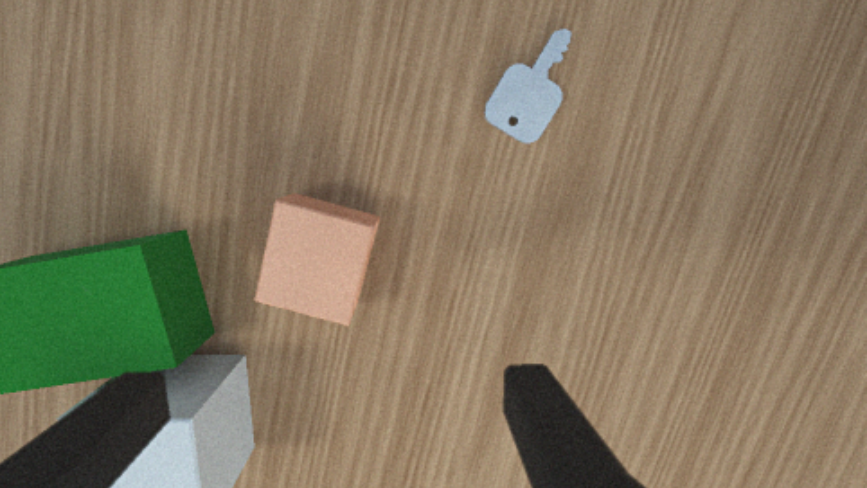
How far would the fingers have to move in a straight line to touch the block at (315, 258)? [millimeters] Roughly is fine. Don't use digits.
Seventy-three millimetres.
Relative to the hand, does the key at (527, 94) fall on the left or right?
Right.
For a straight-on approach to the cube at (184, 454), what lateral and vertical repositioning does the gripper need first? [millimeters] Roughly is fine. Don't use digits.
Left by sixty-four millimetres, down by fifty-four millimetres.
